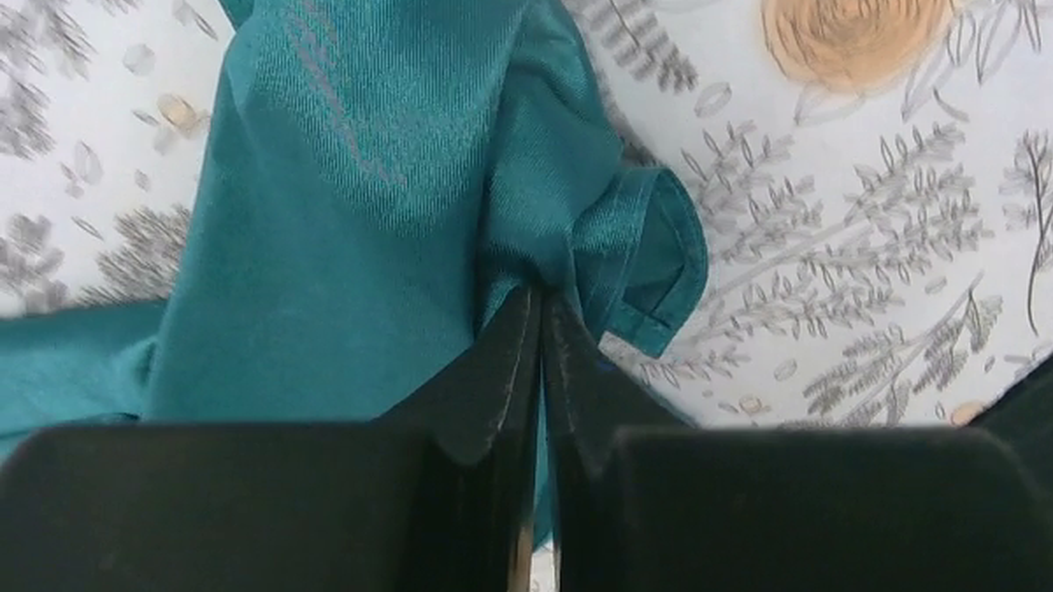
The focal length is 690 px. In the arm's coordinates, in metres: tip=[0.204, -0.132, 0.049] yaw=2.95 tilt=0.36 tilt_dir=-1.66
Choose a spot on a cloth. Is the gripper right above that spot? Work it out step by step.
Cloth: at (415, 150)
Going straight down, the gripper lands at: (548, 224)
Error right in the picture: about -0.026 m
Error up in the picture: about 0.034 m
Picture right, in the arm's axes = (cos(yaw), sin(yaw)) = (cos(2.95), sin(2.95)) = (-0.982, 0.190)
Picture up, in the arm's axes = (-sin(yaw), cos(yaw)) = (-0.190, -0.982)
Move = error right * picture right + error up * picture up = -0.026 * (-0.982, 0.190) + 0.034 * (-0.190, -0.982) = (0.019, -0.038) m
Target = tip + move = (0.204, -0.132) + (0.019, -0.038) = (0.223, -0.170) m
Length of the move = sqrt(0.019^2 + (-0.038)^2) = 0.042 m
Lined up (within 0.02 m)? 0.042 >= 0.02, so no
